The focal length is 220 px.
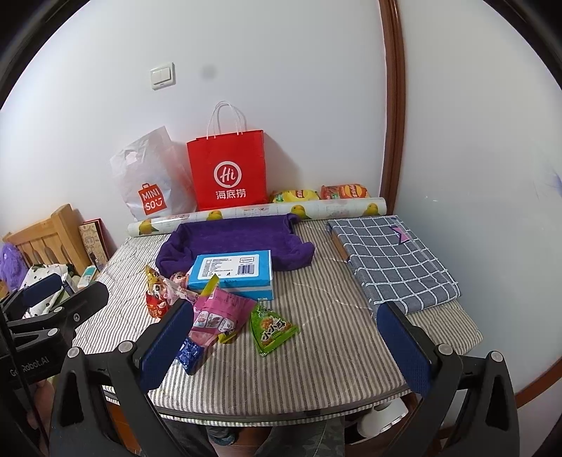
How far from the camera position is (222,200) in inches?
25.84

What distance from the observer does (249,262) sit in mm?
401

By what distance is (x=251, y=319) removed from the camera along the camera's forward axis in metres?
0.31

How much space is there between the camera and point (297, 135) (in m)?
0.67

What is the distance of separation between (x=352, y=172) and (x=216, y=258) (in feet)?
1.96

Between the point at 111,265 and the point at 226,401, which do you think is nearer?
the point at 226,401

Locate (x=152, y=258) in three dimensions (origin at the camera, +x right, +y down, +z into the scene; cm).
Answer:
(-37.0, 5.4, 51.8)

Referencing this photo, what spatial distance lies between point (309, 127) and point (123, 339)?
780 mm

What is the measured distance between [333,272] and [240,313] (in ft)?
0.72

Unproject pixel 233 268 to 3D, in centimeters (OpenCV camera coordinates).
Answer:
(-9.7, 5.4, 38.8)

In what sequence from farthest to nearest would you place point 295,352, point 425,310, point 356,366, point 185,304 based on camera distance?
point 425,310 > point 295,352 > point 356,366 > point 185,304

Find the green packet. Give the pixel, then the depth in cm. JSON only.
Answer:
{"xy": [272, 327], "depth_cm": 30.5}

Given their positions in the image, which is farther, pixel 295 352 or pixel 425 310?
pixel 425 310

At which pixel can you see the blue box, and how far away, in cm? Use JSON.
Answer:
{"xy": [234, 271], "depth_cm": 38.1}

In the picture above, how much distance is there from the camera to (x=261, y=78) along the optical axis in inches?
21.51

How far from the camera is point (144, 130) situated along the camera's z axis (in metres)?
0.57

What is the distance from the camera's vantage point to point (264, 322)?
0.30 meters

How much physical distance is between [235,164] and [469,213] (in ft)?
2.17

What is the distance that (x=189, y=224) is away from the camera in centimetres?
60.6
